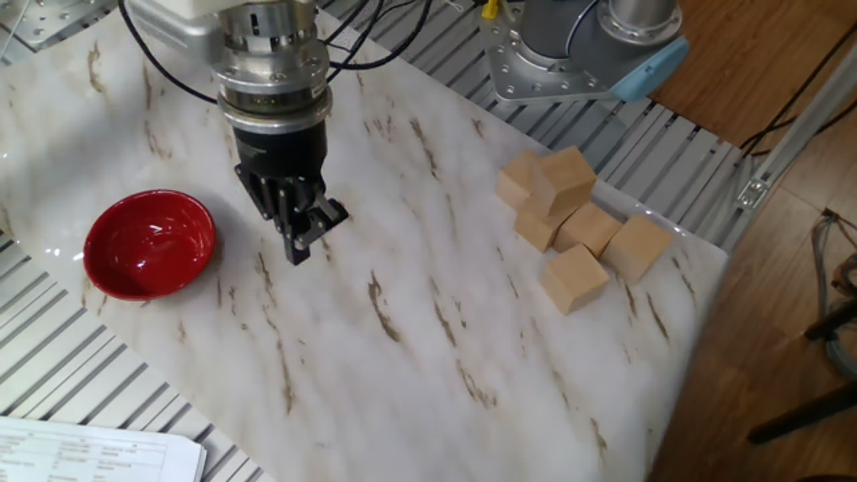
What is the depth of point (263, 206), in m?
0.58
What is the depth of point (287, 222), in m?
0.56
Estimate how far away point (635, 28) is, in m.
0.82
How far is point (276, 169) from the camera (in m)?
0.50
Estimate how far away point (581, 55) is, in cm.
91.5
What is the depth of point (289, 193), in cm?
53.4
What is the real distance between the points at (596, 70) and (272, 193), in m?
0.56
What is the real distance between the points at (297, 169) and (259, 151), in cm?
3.4
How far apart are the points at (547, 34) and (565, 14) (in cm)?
5.0
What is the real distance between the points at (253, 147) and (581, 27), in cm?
59.4
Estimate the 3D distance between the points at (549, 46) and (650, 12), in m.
0.21
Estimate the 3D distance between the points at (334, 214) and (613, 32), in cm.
52.0
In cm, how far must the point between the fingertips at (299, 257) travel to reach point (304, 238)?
6.2
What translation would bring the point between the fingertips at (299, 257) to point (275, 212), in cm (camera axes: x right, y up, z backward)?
-1.1, 4.3, 5.2
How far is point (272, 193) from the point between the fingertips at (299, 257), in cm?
8.7
